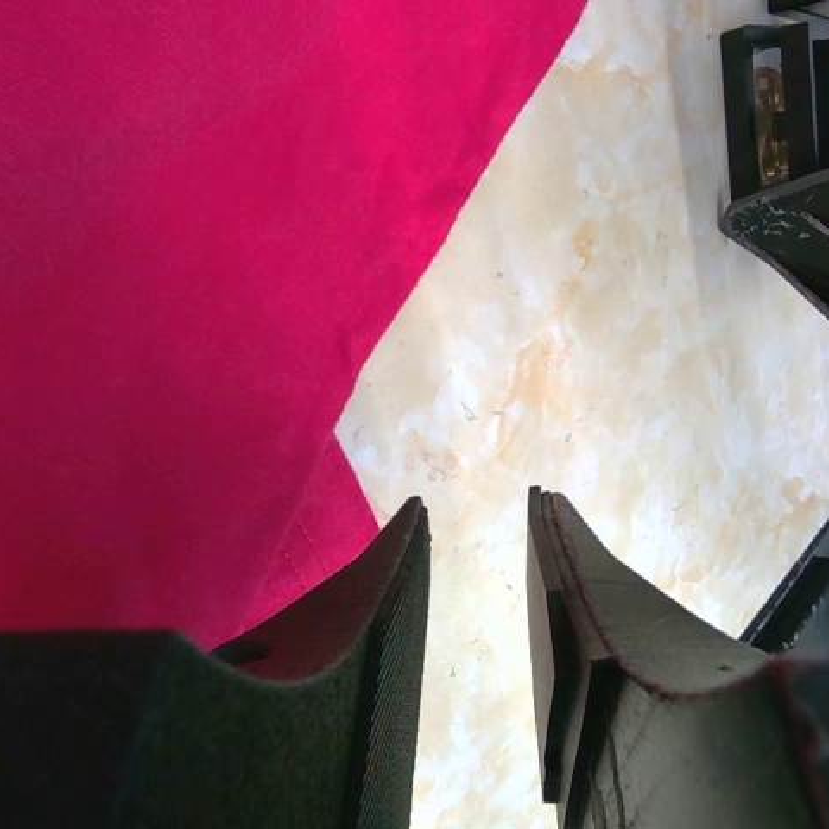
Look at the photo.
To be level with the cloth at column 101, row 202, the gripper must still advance 2.6 cm.
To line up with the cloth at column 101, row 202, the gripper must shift left.
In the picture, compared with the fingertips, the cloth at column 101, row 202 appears higher.
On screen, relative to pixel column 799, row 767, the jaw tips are higher.
